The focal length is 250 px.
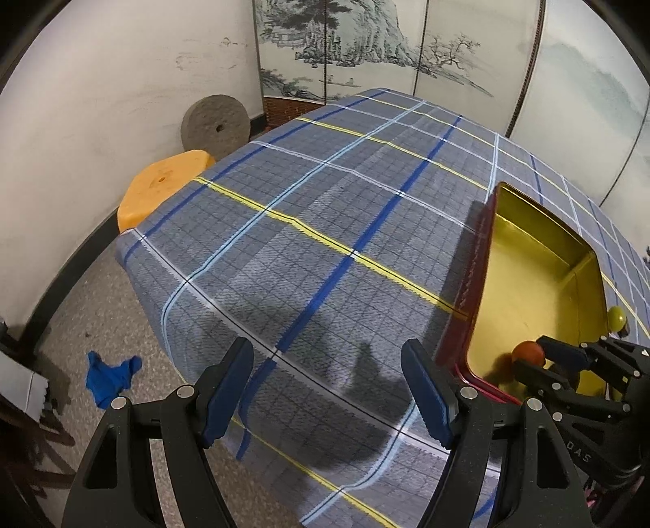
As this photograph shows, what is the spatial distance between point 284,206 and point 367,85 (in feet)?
3.797

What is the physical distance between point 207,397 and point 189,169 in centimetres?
69.4

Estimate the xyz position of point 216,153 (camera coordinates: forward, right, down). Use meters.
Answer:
(1.279, -0.661, -0.733)

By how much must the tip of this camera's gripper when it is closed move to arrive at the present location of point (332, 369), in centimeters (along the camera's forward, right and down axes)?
(3.3, 0.5, 3.1)

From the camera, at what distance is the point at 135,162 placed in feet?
3.128

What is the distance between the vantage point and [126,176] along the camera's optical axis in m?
0.958

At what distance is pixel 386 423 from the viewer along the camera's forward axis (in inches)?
5.61

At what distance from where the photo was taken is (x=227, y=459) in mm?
582

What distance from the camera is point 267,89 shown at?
128.6 centimetres

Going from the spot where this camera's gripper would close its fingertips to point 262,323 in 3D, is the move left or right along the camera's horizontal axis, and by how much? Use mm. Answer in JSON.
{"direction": "left", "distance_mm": 48}

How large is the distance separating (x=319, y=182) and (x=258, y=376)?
214 millimetres

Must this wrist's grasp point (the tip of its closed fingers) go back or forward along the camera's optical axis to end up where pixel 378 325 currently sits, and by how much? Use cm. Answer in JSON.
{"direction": "forward", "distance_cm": 5.2}

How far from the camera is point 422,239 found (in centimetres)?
23.0

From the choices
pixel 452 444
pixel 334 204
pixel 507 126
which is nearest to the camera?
pixel 452 444

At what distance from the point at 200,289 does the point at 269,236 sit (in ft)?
0.264

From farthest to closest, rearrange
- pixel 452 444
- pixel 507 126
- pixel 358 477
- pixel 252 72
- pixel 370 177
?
pixel 252 72
pixel 507 126
pixel 370 177
pixel 358 477
pixel 452 444

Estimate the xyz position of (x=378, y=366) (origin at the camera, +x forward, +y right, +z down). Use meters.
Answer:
(0.165, 0.037, 0.065)

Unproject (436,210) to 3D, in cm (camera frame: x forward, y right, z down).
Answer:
(25.4, 12.5, -7.2)

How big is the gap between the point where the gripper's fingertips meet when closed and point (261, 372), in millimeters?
64

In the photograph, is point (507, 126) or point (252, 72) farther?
point (252, 72)

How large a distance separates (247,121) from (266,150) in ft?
4.403

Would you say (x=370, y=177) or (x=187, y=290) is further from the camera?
(x=370, y=177)

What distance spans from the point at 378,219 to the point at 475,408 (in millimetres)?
206

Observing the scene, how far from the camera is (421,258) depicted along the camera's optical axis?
21.7cm

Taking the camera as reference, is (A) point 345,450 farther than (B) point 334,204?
No

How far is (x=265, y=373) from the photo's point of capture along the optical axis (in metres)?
0.161

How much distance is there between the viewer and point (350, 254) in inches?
8.60
